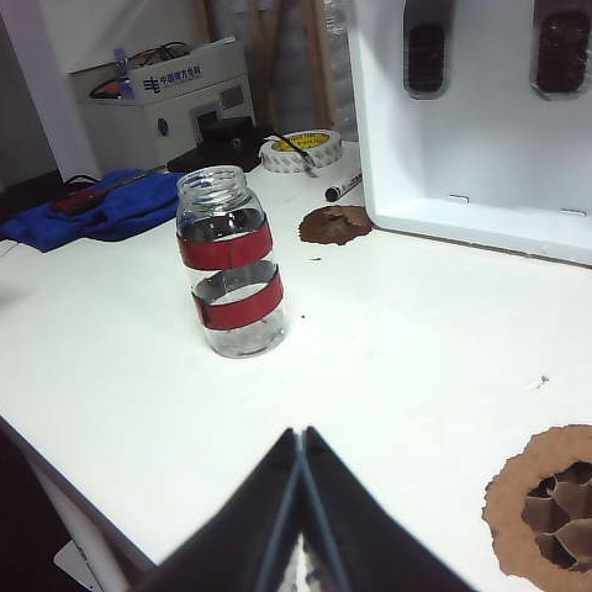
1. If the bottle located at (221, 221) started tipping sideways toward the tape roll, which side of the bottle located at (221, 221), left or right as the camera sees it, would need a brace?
right
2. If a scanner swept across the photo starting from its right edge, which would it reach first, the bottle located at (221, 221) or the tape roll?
the tape roll
